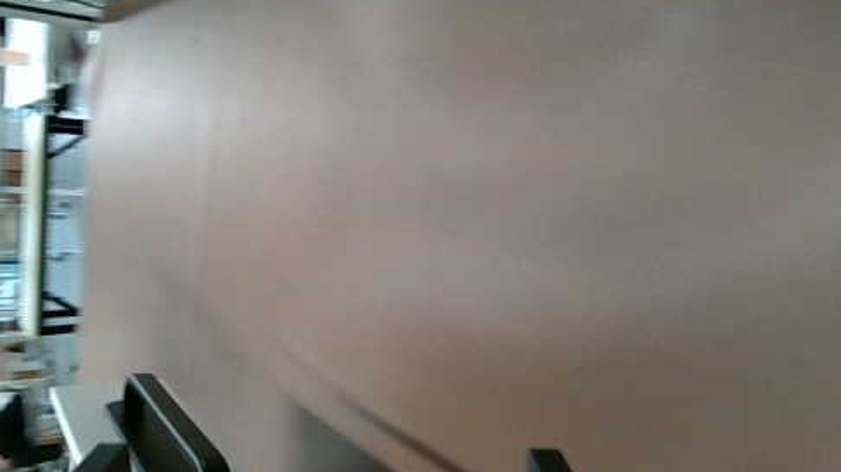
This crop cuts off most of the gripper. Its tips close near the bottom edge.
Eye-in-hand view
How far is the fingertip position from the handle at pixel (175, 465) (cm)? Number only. 22.2
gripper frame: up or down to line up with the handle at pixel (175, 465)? down
